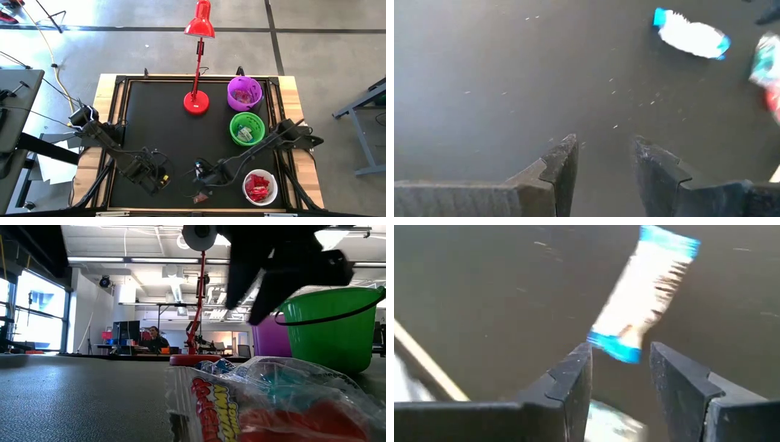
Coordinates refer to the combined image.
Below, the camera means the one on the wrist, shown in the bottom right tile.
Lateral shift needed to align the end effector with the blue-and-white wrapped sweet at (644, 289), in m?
0.018 m to the right
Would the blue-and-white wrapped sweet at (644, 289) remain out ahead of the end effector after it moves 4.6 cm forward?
yes
